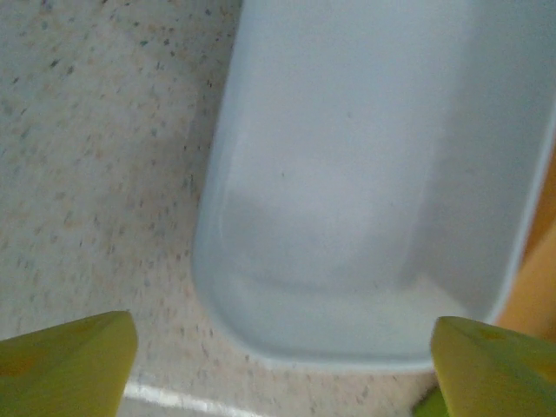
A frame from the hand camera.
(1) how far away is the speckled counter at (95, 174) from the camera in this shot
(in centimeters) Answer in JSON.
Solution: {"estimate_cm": 16.8}
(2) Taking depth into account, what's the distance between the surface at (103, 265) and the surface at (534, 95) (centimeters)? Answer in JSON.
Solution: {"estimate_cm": 24.6}
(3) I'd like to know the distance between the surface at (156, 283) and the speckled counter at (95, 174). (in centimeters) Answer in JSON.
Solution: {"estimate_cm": 6.6}
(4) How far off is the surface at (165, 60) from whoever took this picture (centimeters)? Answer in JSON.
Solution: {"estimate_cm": 17.0}
